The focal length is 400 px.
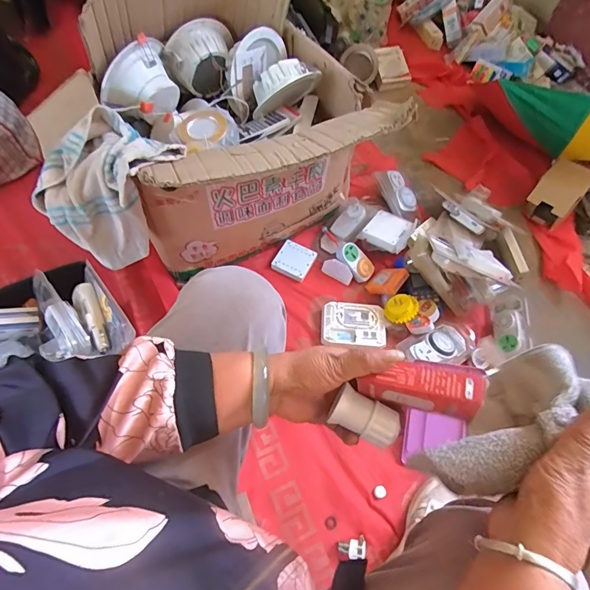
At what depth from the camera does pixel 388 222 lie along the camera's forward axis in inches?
37.87

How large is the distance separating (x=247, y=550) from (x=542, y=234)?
1.13 m

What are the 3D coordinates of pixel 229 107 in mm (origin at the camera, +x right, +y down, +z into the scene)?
(-142, -409, 863)

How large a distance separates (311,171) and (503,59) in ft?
3.36

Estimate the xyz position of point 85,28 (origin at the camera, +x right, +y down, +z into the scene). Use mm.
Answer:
(-370, -472, 701)

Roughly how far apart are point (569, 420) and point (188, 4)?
903mm

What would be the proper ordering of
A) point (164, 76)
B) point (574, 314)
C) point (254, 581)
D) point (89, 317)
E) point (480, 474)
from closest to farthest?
point (254, 581) → point (480, 474) → point (89, 317) → point (164, 76) → point (574, 314)

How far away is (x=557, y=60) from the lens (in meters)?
1.42

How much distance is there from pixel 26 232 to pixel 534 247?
1.33m

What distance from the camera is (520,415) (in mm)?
349

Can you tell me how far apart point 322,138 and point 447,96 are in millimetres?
951

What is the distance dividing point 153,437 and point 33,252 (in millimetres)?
917

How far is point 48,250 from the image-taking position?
3.332ft

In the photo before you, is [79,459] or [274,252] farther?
[274,252]

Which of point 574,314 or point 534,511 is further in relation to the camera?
point 574,314

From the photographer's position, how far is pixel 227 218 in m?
0.81

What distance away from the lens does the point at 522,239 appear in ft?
3.41

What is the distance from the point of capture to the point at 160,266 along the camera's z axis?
0.94 m

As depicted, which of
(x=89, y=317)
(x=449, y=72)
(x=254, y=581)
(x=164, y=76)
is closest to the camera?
(x=254, y=581)

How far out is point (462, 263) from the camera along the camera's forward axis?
0.83m

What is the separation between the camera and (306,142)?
64.4 cm

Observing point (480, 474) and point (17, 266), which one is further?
point (17, 266)

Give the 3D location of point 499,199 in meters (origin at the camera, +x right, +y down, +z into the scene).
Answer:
(0.603, -0.283, 1.172)
